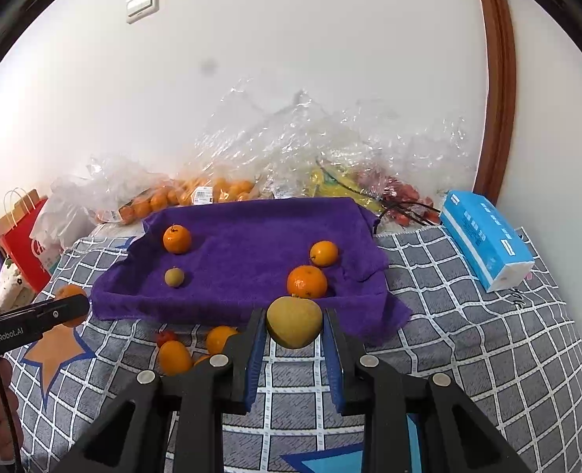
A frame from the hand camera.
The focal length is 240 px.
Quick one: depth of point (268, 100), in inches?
The camera is 16.9 inches from point (268, 100).
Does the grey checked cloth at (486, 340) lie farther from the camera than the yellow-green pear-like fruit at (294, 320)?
yes
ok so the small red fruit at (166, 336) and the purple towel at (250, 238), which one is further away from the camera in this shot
The purple towel is the more distant one.
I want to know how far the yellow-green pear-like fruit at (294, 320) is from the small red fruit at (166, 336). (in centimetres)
Somewhere around 17.7 centimetres.
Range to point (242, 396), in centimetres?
Estimated at 6.2 centimetres.
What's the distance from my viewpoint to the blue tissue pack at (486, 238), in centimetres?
It's roughly 23.3 centimetres from the lens.
